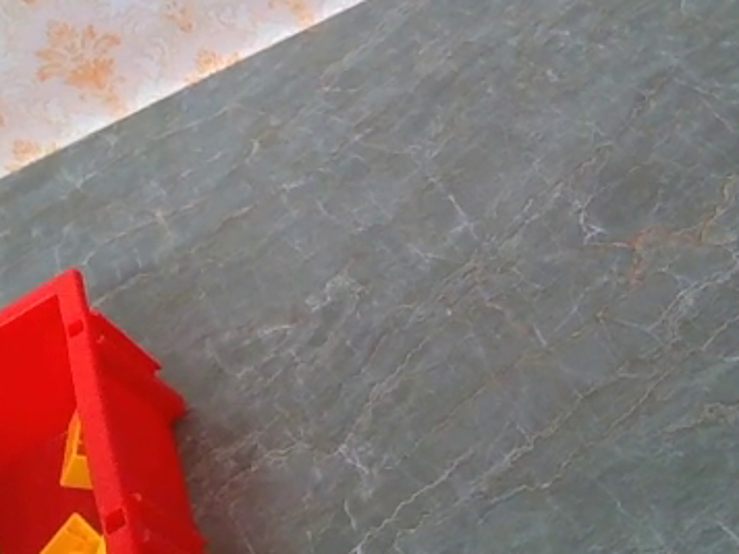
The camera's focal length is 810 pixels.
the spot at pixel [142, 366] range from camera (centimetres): 34
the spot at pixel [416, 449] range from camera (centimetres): 33
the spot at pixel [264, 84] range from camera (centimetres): 51
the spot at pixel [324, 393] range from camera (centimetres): 36
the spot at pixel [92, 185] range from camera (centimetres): 51
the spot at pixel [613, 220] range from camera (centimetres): 36
